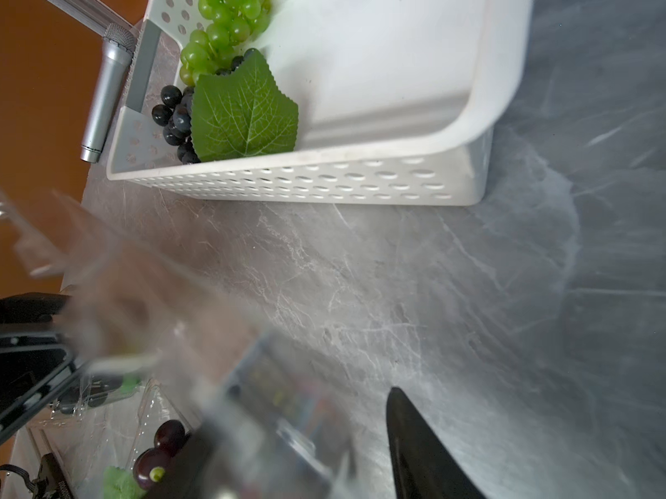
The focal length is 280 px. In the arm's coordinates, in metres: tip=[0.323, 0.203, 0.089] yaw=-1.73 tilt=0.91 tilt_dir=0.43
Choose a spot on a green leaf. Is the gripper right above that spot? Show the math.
Green leaf: at (243, 113)
Spot straight below the gripper: (398, 371)
Gap right in the picture ≈ -0.069 m
Gap up in the picture ≈ 0.147 m
Picture right, in the arm's axes = (cos(yaw), sin(yaw)) = (cos(-1.73), sin(-1.73)) = (-0.159, -0.987)
Picture up, in the arm's axes = (-sin(yaw), cos(yaw)) = (0.987, -0.159)
Move = gap right · picture right + gap up · picture up = -0.069 · (-0.159, -0.987) + 0.147 · (0.987, -0.159) = (0.156, 0.045) m
New position = tip + move = (0.323, 0.203) + (0.156, 0.045) = (0.479, 0.248) m
Distance to move = √(0.156² + 0.045²) = 0.162 m
Lined up (within 0.02 m)? 0.162 ≥ 0.02, so no
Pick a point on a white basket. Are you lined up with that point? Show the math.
White basket: at (401, 77)
Spot straight below the gripper: (398, 371)
Gap right in the picture ≈ 0.017 m
Gap up in the picture ≈ 0.170 m
Picture right, in the arm's axes = (cos(yaw), sin(yaw)) = (cos(-1.73), sin(-1.73)) = (-0.159, -0.987)
Picture up, in the arm's axes = (-sin(yaw), cos(yaw)) = (0.987, -0.159)
Move = gap right · picture right + gap up · picture up = 0.017 · (-0.159, -0.987) + 0.170 · (0.987, -0.159) = (0.165, -0.044) m
New position = tip + move = (0.323, 0.203) + (0.165, -0.044) = (0.488, 0.159) m
Distance to move = √(0.165² + (-0.044)²) = 0.171 m
Lined up (within 0.02 m)? 0.171 ≥ 0.02, so no
